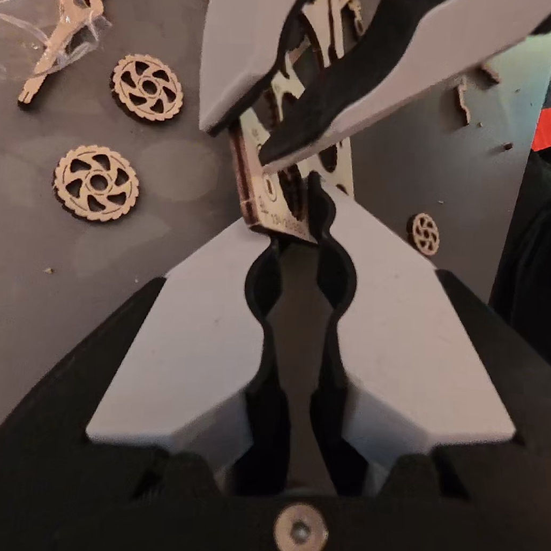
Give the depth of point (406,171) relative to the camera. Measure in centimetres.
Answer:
~21.0 centimetres
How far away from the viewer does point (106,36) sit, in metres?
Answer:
~0.129 metres
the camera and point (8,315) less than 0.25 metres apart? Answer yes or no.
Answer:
yes
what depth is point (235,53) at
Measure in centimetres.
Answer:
~8.1 centimetres
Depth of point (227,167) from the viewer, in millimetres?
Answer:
~149 millimetres
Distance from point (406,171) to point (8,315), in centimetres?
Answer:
~17.6 centimetres
